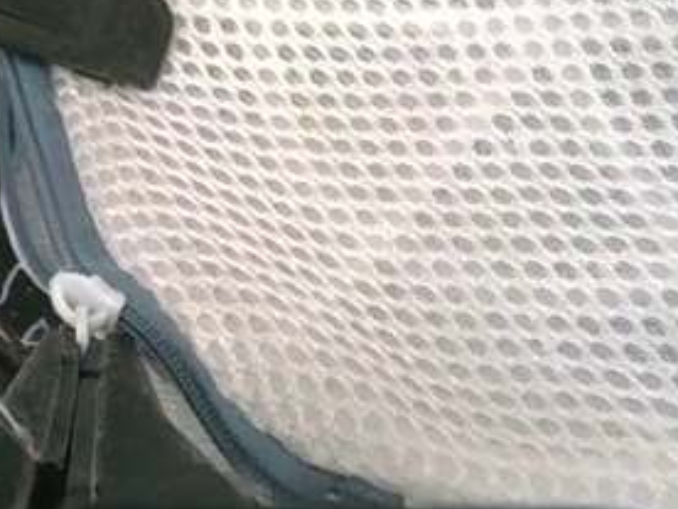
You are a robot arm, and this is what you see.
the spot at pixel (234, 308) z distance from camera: 166 millimetres
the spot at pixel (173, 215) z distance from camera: 168 millimetres
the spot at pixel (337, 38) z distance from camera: 172 millimetres
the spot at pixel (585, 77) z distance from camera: 167 millimetres
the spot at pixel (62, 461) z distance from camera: 93 millimetres
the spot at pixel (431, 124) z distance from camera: 169 millimetres
